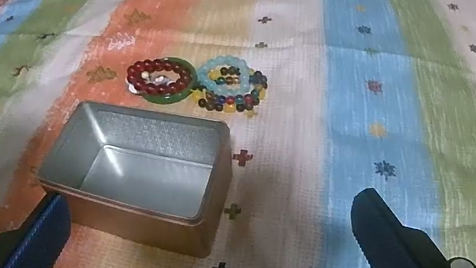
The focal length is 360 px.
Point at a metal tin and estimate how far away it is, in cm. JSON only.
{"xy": [146, 176], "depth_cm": 32.6}
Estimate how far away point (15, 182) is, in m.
0.319
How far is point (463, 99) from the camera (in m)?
0.364
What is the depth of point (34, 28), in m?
0.532
